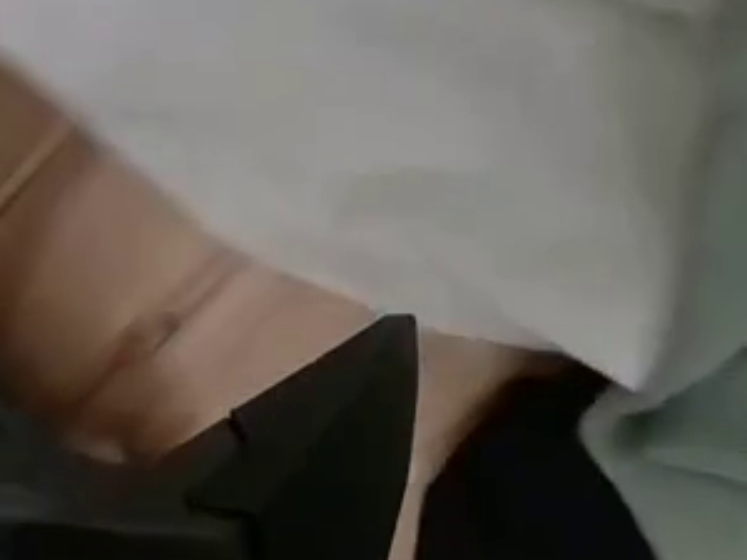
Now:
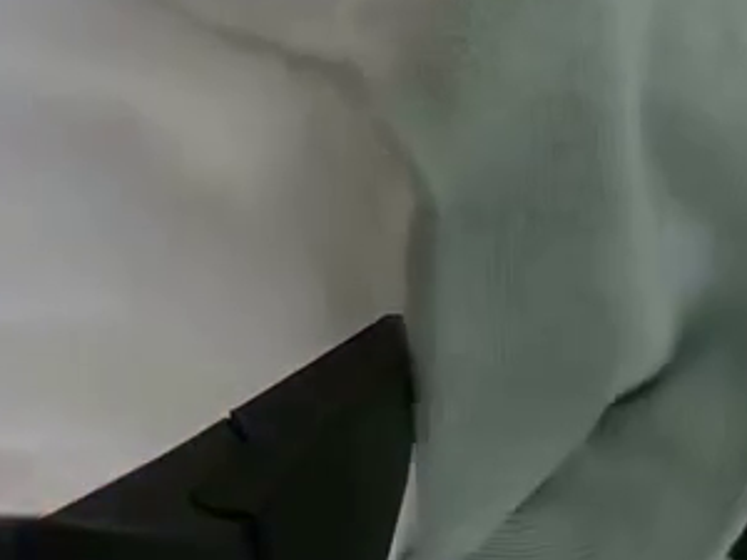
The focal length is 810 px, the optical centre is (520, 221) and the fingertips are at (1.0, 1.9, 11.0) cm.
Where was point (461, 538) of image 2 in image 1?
[690, 372]
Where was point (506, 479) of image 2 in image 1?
[729, 332]
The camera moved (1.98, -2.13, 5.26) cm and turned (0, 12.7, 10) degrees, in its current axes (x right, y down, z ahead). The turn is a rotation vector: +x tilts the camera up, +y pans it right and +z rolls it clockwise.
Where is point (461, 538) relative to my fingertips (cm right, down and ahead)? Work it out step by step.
Same point in image 1: (690, 372)
Lens distortion: small
Without the rotation = (690, 372) rotated by (0, -12.7, -10) degrees = (532, 353)
Shift in y = 353 - 538 = -185 px
Pixels from centre = 353 - 221 = 132 px
Depth = (focal length * move down - pixels from centre * move ahead) / shift = (810 * (-2.13) - 132 * 5.26) / (-185) = (-1725.3 - 694.32) / (-185) = -2419.62 / (-185) = 13.1 cm
Right of the camera = (x - centre x) * depth / focal length = (461 - 520) * 13.1 / 810 = -1.0 cm
Down from the camera = (y - centre y) * depth / focal length = (538 - 221) * 13.1 / 810 = 5.1 cm
Offset = (right, down, depth) - fingertips = (-1.0, 5.1, 13.1) - (1.0, 1.9, 11.0) = (-2.0, 3.2, 2.1) cm
Between the fingers? no
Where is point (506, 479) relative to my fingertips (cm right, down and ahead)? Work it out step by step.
Same point in image 1: (729, 332)
Lens distortion: small
Without the rotation = (729, 332) rotated by (0, -12.7, -10) degrees = (561, 307)
Shift in y = 307 - 479 = -172 px
Pixels from centre = 307 - 221 = 86 px
Depth = (focal length * move down - pixels from centre * move ahead) / shift = (810 * (-2.13) - 86 * 5.26) / (-172) = (-1725.3 - 452.36) / (-172) = -2177.66 / (-172) = 12.7 cm
Right of the camera = (x - centre x) * depth / focal length = (506 - 520) * 12.7 / 810 = -0.2 cm
Down from the camera = (y - centre y) * depth / focal length = (479 - 221) * 12.7 / 810 = 4.0 cm
Offset = (right, down, depth) - fingertips = (-0.2, 4.0, 12.7) - (1.0, 1.9, 11.0) = (-1.2, 2.1, 1.7) cm
Between the fingers? no
